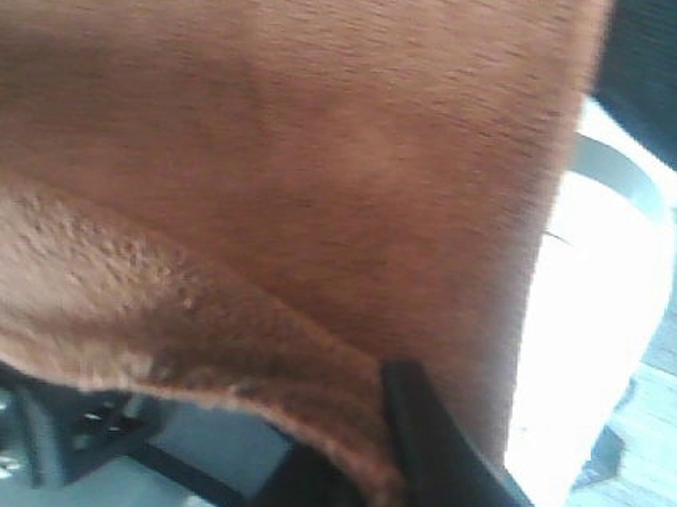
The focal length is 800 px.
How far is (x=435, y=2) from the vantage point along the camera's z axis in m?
0.15

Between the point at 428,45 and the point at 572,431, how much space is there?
14.63 inches

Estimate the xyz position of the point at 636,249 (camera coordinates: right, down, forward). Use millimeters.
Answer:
(147, -2, 391)

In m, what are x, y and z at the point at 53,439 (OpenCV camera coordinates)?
(-0.099, 0.065, 0.289)

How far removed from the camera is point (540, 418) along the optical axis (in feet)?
1.54

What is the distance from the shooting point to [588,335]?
0.42 meters

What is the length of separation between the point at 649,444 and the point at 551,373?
0.77 metres

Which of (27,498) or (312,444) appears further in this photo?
(27,498)

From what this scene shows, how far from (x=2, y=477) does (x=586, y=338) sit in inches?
11.10

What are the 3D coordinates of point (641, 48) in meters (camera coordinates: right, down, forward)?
(0.057, -0.039, 0.148)

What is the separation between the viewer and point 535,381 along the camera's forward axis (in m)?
0.45

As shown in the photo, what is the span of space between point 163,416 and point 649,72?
0.879ft

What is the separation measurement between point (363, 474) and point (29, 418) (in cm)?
22.6

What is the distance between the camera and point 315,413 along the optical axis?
0.330ft

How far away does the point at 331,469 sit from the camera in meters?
0.09

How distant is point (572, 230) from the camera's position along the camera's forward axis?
39.2 centimetres

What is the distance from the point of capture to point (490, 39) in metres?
0.15

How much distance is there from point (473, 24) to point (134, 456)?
0.931 feet

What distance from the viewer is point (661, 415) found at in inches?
42.49
